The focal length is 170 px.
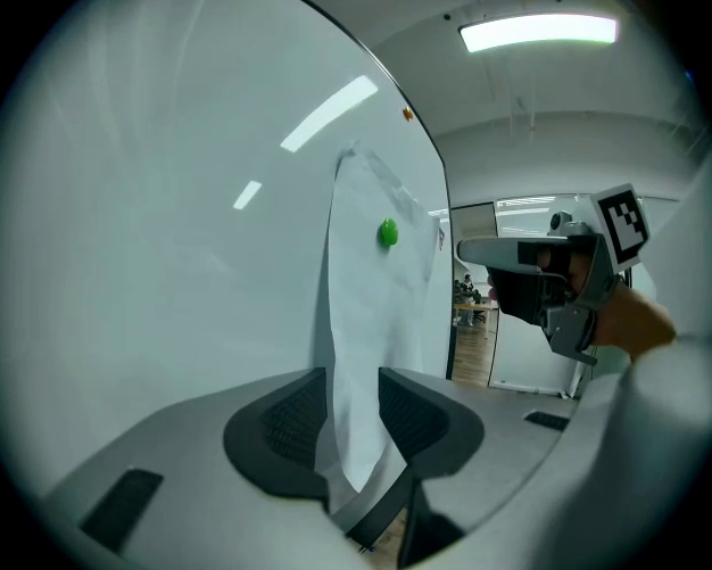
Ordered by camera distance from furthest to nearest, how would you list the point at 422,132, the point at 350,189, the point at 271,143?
the point at 422,132 → the point at 350,189 → the point at 271,143

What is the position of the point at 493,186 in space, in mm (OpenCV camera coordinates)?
(1853, -1347, 1763)

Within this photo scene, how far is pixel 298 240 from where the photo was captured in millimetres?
103

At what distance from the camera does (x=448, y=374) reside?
1.657 feet

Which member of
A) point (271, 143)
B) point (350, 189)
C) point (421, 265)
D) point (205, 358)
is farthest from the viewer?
point (421, 265)

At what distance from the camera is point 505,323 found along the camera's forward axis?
1845mm

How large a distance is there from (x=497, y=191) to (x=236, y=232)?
284.1cm

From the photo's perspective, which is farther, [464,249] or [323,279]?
[464,249]

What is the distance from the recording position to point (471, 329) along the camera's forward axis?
119.44 inches

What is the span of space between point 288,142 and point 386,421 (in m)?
0.190

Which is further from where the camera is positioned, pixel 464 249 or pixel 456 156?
pixel 456 156

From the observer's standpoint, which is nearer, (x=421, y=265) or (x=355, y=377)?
(x=355, y=377)

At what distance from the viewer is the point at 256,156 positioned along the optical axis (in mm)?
77

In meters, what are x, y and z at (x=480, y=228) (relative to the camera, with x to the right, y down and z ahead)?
(1.831, -0.842, 2.133)

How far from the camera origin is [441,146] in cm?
212.3

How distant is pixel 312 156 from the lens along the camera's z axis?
10.6cm

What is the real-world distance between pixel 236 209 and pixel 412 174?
0.277 metres

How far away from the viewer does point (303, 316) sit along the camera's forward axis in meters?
0.105

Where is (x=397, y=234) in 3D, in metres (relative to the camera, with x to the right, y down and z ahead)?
(0.046, -0.055, 0.182)

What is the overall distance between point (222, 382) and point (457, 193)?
2.926 metres

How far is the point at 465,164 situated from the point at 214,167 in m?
3.059

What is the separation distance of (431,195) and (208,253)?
403 millimetres

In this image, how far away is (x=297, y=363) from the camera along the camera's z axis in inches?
3.99
